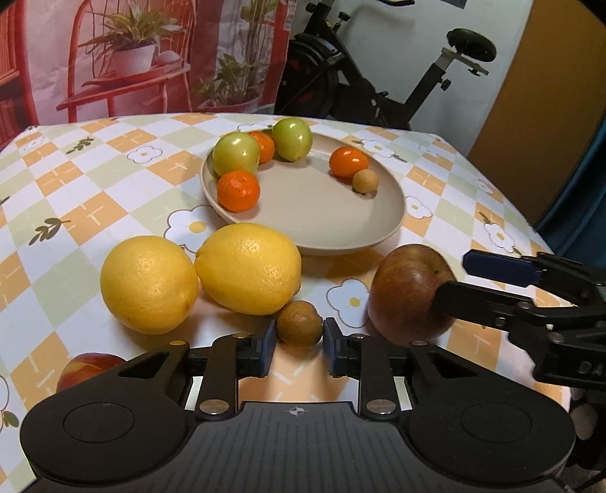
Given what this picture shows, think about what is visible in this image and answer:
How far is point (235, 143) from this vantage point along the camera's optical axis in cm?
23.6

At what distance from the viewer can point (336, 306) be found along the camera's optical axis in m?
0.20

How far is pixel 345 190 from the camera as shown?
29.1 cm

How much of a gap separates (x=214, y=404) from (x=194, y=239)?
0.565ft

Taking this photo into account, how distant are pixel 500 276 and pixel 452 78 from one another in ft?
4.41

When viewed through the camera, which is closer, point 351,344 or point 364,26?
point 351,344

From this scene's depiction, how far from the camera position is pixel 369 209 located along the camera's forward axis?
0.28 metres

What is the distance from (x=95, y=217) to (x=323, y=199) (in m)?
0.22

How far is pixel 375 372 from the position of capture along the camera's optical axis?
7.8cm

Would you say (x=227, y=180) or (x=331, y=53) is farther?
(x=331, y=53)

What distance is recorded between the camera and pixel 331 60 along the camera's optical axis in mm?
1013

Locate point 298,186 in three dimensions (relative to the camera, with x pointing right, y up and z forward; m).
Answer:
(0.000, 0.071, 0.282)

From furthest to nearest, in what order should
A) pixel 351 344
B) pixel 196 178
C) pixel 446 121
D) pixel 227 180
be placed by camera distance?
pixel 446 121 > pixel 196 178 > pixel 227 180 > pixel 351 344

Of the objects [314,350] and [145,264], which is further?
[314,350]

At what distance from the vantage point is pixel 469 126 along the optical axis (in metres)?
1.09

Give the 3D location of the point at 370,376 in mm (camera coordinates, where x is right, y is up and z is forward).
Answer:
(21, -35, 76)

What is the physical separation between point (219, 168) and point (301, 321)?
161mm

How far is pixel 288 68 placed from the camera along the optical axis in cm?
114.5

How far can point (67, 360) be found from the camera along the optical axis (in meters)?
0.13

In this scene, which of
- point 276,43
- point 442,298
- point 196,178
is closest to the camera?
point 442,298

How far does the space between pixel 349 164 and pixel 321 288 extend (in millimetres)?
149

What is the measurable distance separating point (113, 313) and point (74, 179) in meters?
0.22

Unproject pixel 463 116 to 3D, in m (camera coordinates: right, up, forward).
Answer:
(0.804, 0.679, 1.085)
